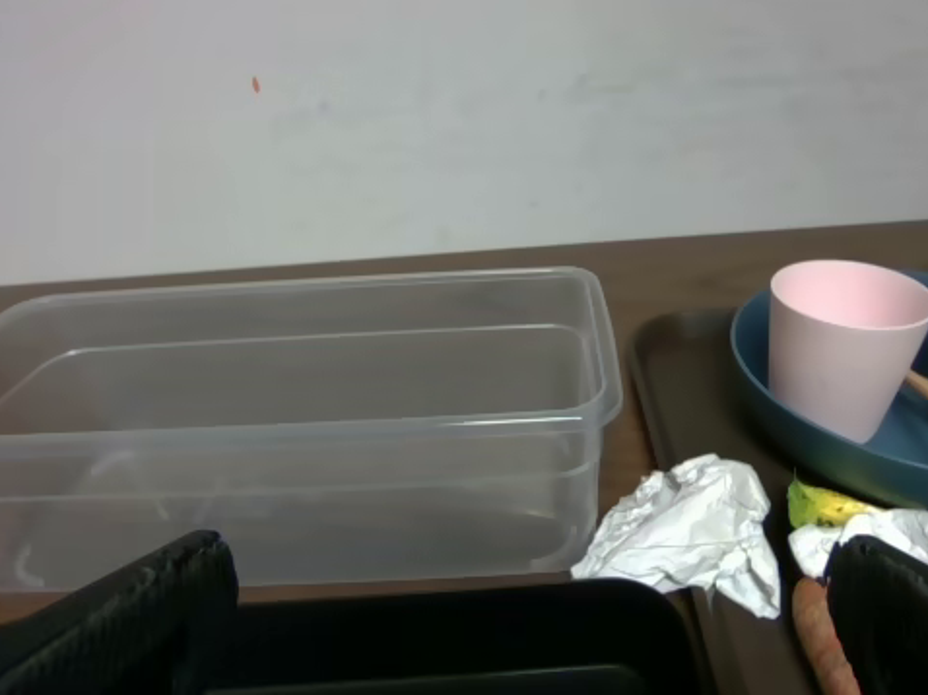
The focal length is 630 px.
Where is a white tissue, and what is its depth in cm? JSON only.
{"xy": [678, 536], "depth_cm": 25.5}
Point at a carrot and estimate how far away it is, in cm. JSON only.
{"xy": [812, 620], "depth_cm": 23.4}
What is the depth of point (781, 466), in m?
0.335
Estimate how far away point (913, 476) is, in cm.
27.1
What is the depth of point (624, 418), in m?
0.381
